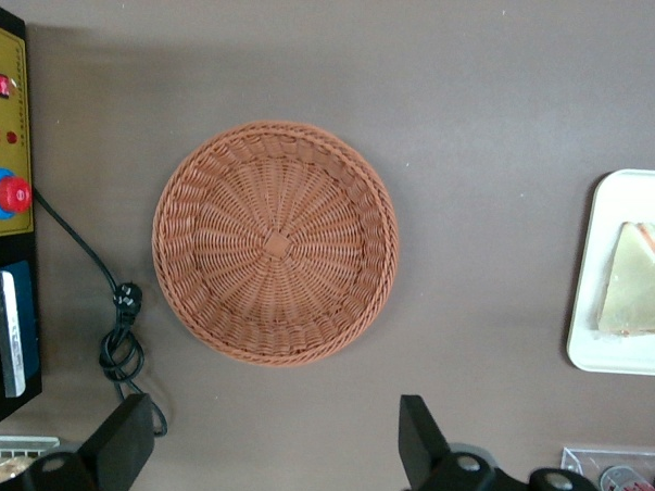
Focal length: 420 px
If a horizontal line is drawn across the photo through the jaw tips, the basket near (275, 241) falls above it.
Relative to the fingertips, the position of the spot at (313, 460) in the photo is lower.
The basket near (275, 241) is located 15.1 inches from the end effector's fingertips.
